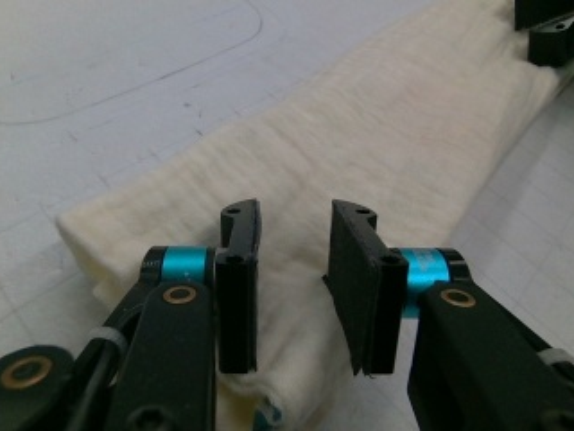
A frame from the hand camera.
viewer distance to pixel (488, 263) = 0.143 m.
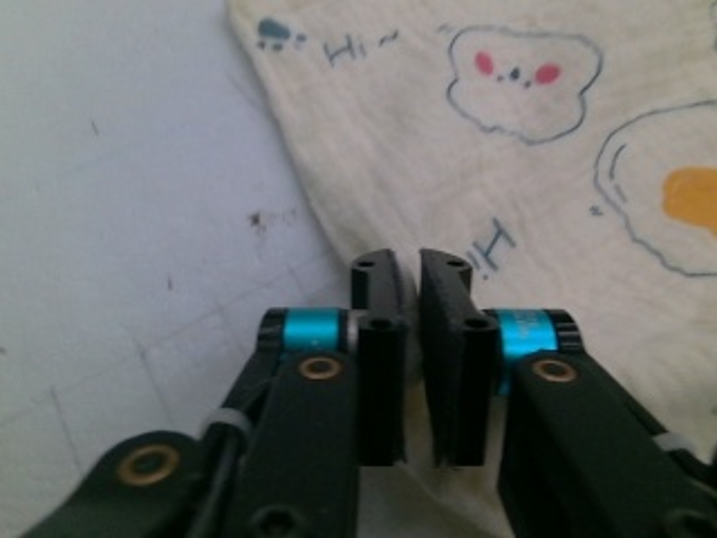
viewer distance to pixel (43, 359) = 0.111 m.
